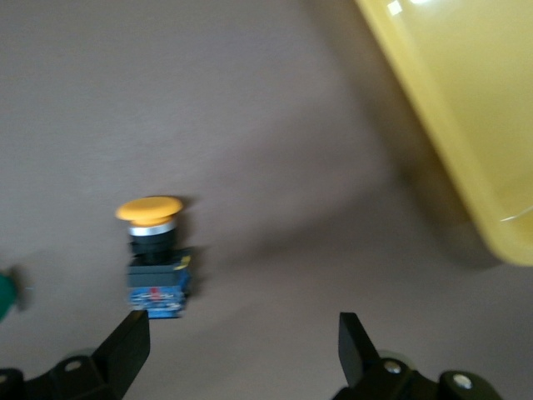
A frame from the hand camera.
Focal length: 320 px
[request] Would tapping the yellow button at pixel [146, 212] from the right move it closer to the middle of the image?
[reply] no
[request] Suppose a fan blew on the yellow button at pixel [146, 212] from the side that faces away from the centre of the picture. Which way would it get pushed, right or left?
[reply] right
